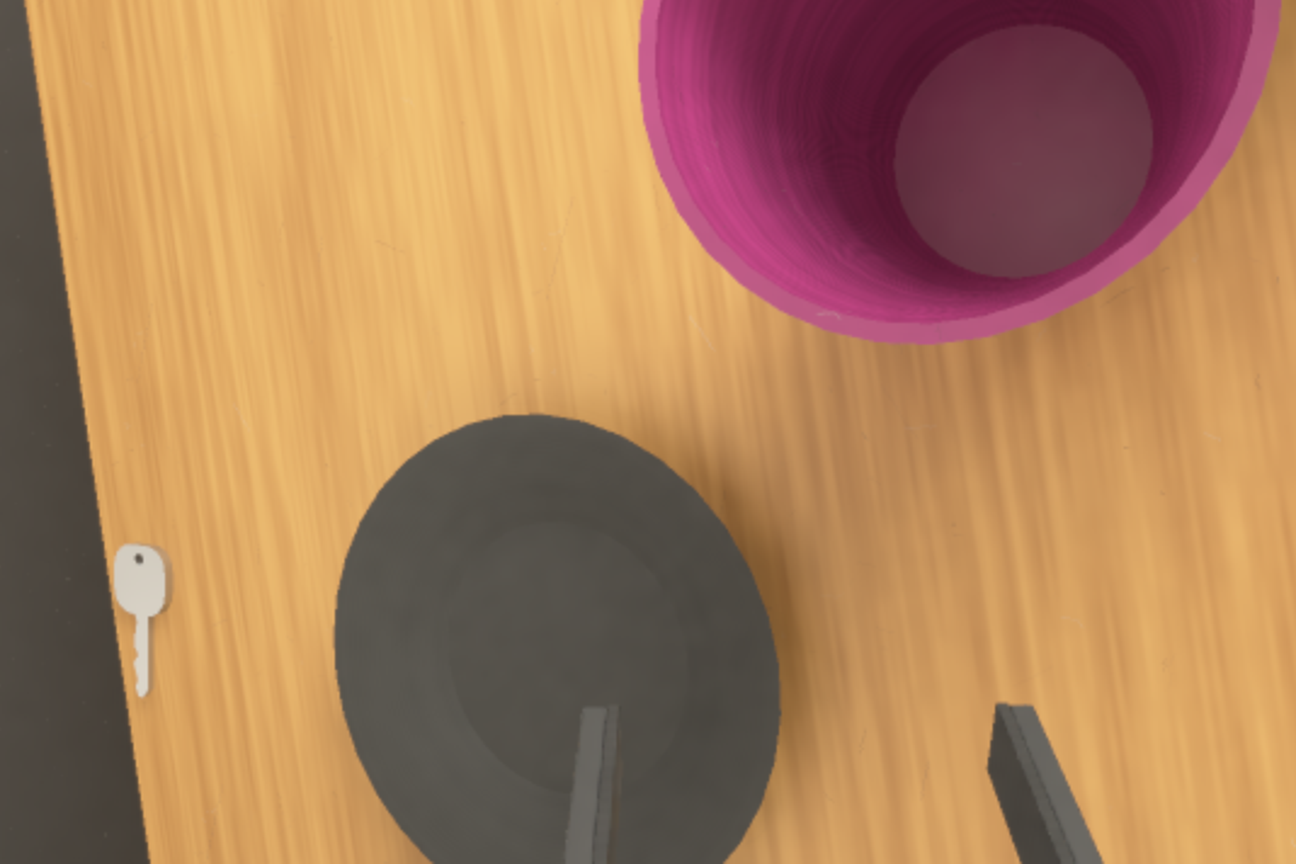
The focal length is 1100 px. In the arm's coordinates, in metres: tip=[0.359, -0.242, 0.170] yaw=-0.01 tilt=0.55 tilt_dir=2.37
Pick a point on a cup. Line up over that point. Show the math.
Cup: at (942, 141)
Spot straight below the gripper: (974, 560)
Gap right in the picture ≈ -0.007 m
Gap up in the picture ≈ 0.100 m
Picture right, in the arm's axes = (cos(yaw), sin(yaw)) = (cos(-0.01), sin(-0.01)) = (1.000, -0.010)
Picture up, in the arm's axes = (-sin(yaw), cos(yaw)) = (0.010, 1.000)
Move = gap right * picture right + gap up * picture up = -0.007 * (1.000, -0.010) + 0.100 * (0.010, 1.000) = (-0.006, 0.100) m
New position = tip + move = (0.359, -0.242) + (-0.006, 0.100) = (0.353, -0.142) m
Length of the move = sqrt((-0.006)^2 + 0.100^2) = 0.100 m
Already lined up (within 0.02 m)? 0.100 >= 0.02, so no
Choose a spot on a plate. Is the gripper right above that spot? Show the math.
Plate: at (544, 627)
Spot straight below the gripper: (974, 560)
Gap right in the picture ≈ -0.119 m
Gap up in the picture ≈ -0.027 m
Picture right, in the arm's axes = (cos(yaw), sin(yaw)) = (cos(-0.01), sin(-0.01)) = (1.000, -0.010)
Picture up, in the arm's axes = (-sin(yaw), cos(yaw)) = (0.010, 1.000)
Move = gap right * picture right + gap up * picture up = -0.119 * (1.000, -0.010) + (-0.027) * (0.010, 1.000) = (-0.119, -0.026) m
New position = tip + move = (0.359, -0.242) + (-0.119, -0.026) = (0.240, -0.268) m
Length of the move = sqrt((-0.119)^2 + (-0.026)^2) = 0.122 m
Lined up (within 0.02 m)? 0.122 >= 0.02, so no
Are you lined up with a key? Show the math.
Key: at (144, 598)
Spot straight below the gripper: (974, 560)
Gap right in the picture ≈ -0.279 m
Gap up in the picture ≈ -0.032 m
Picture right, in the arm's axes = (cos(yaw), sin(yaw)) = (cos(-0.01), sin(-0.01)) = (1.000, -0.010)
Picture up, in the arm's axes = (-sin(yaw), cos(yaw)) = (0.010, 1.000)
Move = gap right * picture right + gap up * picture up = -0.279 * (1.000, -0.010) + (-0.032) * (0.010, 1.000) = (-0.279, -0.029) m
New position = tip + move = (0.359, -0.242) + (-0.279, -0.029) = (0.080, -0.271) m
Length of the move = sqrt((-0.279)^2 + (-0.029)^2) = 0.281 m
Lined up (within 0.02 m)? 0.281 >= 0.02, so no
